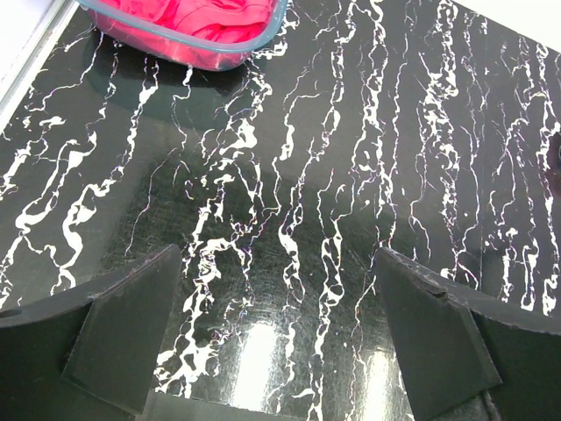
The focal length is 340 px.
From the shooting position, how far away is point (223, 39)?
0.409 metres

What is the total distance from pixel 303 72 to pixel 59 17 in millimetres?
302

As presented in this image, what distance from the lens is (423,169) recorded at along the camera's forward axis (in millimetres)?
479

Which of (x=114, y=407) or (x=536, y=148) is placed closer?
(x=114, y=407)

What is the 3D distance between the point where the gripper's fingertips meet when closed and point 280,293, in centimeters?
23.5

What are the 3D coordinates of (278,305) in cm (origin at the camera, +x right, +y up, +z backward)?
(-0.4, -9.9, -36.9)

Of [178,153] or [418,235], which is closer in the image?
[178,153]

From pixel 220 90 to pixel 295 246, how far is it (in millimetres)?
215

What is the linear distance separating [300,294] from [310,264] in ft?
0.119

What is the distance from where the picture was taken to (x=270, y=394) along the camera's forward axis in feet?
1.123

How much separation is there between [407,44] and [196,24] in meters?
0.340

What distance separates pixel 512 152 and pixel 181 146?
0.506 metres

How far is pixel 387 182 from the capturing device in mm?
455

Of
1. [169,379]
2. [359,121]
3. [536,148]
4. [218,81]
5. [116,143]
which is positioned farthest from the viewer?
[536,148]

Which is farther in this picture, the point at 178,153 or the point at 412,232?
the point at 412,232

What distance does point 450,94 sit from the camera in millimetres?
539

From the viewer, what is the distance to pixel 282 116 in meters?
0.440

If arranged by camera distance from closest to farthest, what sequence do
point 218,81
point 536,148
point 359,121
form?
point 218,81, point 359,121, point 536,148

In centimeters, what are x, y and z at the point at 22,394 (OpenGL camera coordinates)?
(-4.9, -3.4, -6.4)

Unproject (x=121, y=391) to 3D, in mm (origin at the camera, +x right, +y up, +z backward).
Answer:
(-46, -51, -97)

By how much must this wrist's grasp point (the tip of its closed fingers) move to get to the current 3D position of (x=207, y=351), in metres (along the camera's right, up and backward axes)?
(-0.072, -0.117, -0.188)

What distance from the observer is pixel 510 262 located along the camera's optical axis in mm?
474

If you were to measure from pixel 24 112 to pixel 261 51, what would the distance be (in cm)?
28.9

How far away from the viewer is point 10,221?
32.2cm

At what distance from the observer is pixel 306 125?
0.446 metres

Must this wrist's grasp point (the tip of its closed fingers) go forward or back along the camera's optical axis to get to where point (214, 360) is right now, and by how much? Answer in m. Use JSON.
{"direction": "forward", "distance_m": 0.188}

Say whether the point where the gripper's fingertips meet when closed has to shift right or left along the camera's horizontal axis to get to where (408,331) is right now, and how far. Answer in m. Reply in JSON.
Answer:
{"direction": "right", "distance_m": 0.044}
